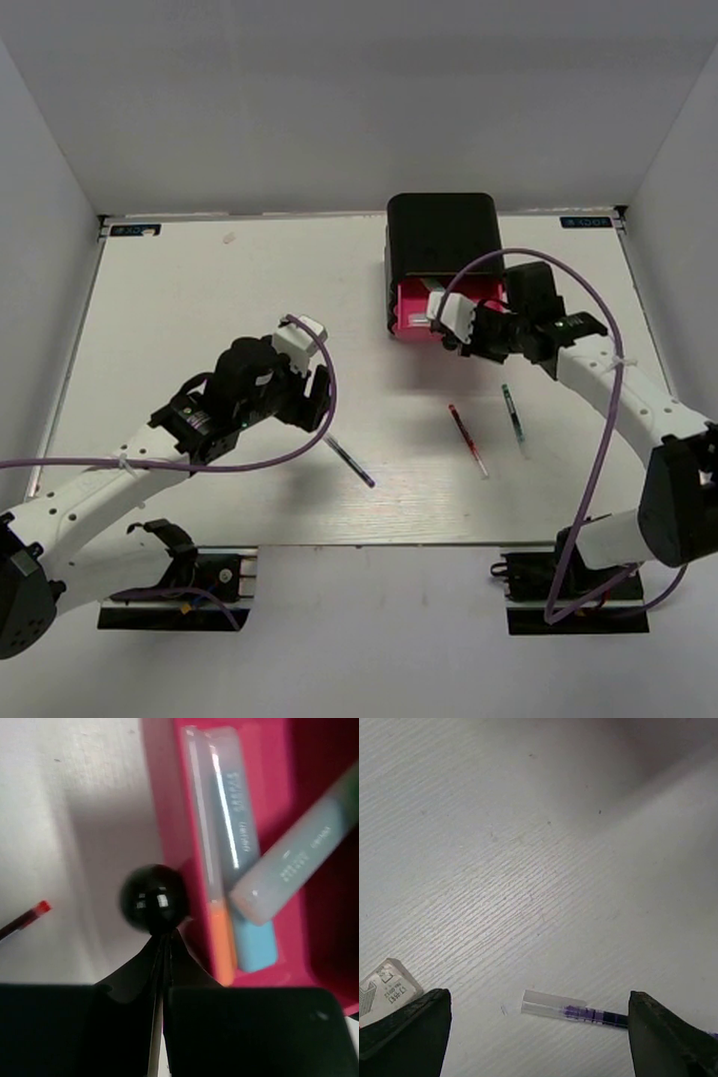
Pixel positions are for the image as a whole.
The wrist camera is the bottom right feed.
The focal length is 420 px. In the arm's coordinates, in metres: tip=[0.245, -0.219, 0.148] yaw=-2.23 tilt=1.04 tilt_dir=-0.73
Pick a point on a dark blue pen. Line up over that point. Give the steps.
Dark blue pen: pixel (576, 1011)
Spot straight below the gripper: (522, 1008)
Error right in the picture ~ 0.037 m
Error up in the picture ~ -0.002 m
Picture right, in the arm's axes = (cos(yaw), sin(yaw)) = (cos(-2.23), sin(-2.23)) = (-0.612, -0.790)
Picture up, in the arm's axes = (-sin(yaw), cos(yaw)) = (0.790, -0.612)
Move = error right * picture right + error up * picture up = 0.037 * (-0.612, -0.790) + (-0.002) * (0.790, -0.612) = (-0.024, -0.028) m
Target = tip + move = (0.245, -0.219) + (-0.024, -0.028) = (0.221, -0.247) m
Length of the move = sqrt((-0.024)**2 + (-0.028)**2) = 0.037 m
Already lined up (within 0.02 m)? 0.037 >= 0.02, so no
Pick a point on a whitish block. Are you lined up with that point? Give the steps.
Whitish block: pixel (374, 996)
Spot straight below the gripper: (522, 1008)
Error right in the picture ~ -0.095 m
Error up in the picture ~ 0.007 m
Picture right, in the arm's axes = (cos(yaw), sin(yaw)) = (cos(-2.23), sin(-2.23)) = (-0.612, -0.790)
Picture up, in the arm's axes = (-sin(yaw), cos(yaw)) = (0.790, -0.612)
Move = error right * picture right + error up * picture up = -0.095 * (-0.612, -0.790) + 0.007 * (0.790, -0.612) = (0.064, 0.071) m
Target = tip + move = (0.245, -0.219) + (0.064, 0.071) = (0.309, -0.148) m
Length of the move = sqrt(0.064**2 + 0.071**2) = 0.096 m
Lined up (within 0.02 m)? 0.096 >= 0.02, so no
